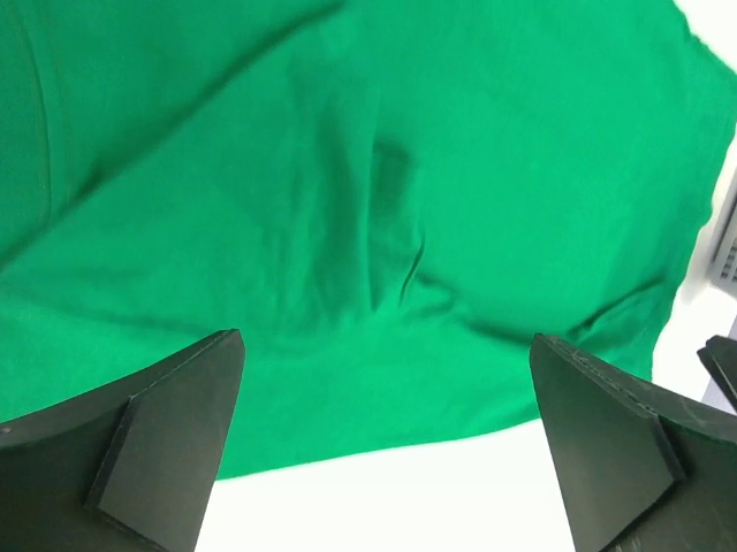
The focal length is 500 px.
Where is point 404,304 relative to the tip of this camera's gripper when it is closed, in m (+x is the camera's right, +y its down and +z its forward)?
(0.018, -0.002, 0.148)

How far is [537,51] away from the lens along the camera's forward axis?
0.972ft

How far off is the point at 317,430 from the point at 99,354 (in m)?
0.130

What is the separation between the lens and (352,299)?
10.72 inches

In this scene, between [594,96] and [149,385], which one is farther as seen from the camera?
[594,96]

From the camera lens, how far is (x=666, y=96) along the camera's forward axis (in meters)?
0.396

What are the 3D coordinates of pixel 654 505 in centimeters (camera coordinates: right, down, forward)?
(4.6, 3.7, 7.7)

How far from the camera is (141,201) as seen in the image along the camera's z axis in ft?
0.650

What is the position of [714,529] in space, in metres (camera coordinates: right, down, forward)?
(0.046, 0.034, 0.063)

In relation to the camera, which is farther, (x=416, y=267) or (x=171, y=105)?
(x=416, y=267)

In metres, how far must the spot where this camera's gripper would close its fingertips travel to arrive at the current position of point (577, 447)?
0.062

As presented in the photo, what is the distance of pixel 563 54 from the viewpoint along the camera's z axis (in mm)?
311

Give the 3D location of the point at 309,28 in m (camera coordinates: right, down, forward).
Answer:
(-0.025, -0.106, 0.214)

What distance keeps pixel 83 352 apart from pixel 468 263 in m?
0.218

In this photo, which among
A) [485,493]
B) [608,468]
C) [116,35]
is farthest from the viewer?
[485,493]

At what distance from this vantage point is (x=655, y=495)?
77 mm

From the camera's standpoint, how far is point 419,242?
289mm

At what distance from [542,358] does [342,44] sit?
167mm

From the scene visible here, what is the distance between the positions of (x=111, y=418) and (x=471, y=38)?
0.840 ft

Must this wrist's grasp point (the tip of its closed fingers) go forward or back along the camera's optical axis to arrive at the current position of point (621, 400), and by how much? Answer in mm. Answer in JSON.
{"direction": "back", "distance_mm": 61}

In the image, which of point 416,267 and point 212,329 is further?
point 416,267

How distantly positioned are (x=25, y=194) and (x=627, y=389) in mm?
195

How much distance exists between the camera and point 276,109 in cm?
21.7

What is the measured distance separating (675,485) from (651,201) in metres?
0.434

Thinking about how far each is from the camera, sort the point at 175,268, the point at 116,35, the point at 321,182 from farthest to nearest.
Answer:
1. the point at 321,182
2. the point at 175,268
3. the point at 116,35

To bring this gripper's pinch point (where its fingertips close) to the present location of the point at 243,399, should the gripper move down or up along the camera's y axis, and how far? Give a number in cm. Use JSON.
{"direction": "down", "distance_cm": 4.4}

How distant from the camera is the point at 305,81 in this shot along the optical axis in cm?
22.0
